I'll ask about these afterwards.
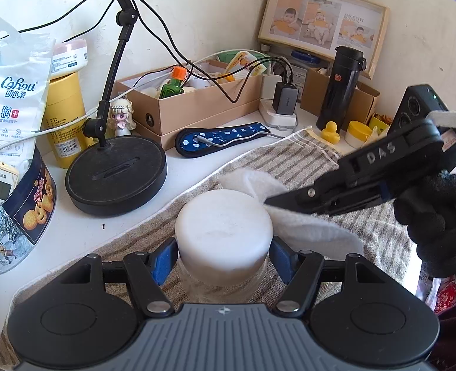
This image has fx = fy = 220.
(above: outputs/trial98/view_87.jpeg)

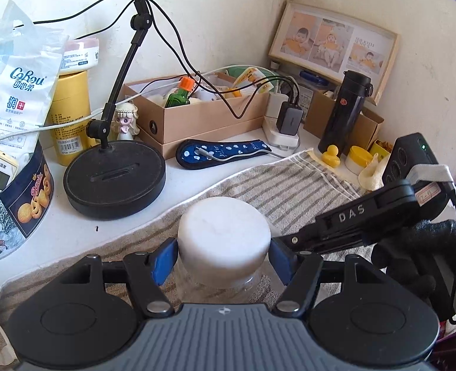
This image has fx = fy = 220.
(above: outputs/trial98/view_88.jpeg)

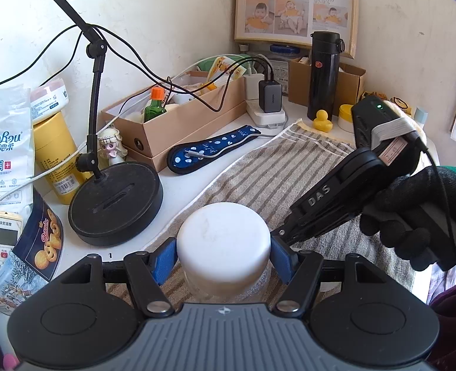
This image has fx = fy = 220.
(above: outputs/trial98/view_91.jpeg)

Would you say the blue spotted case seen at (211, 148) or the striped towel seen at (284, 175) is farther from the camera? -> the blue spotted case
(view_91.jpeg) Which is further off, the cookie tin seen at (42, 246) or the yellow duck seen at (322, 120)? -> the yellow duck
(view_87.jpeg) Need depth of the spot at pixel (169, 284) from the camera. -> 202 mm
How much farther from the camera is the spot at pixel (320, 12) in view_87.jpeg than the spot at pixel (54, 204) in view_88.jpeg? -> 196 mm
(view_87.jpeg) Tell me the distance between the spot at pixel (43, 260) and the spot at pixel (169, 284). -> 172 mm
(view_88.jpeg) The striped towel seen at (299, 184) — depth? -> 376 mm
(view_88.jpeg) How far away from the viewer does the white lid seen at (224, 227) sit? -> 122 mm
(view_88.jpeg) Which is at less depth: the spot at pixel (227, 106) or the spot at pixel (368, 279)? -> the spot at pixel (368, 279)
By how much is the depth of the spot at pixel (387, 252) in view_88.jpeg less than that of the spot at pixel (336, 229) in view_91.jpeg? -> 105 mm
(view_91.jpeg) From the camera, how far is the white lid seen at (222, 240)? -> 123 mm
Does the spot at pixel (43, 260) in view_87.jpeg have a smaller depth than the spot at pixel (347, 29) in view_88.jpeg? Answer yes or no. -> yes
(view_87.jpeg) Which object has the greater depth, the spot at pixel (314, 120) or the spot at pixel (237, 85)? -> the spot at pixel (314, 120)
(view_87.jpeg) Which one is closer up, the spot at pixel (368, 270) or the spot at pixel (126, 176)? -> the spot at pixel (368, 270)
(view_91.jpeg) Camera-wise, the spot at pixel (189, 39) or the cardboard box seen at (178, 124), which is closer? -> the cardboard box seen at (178, 124)
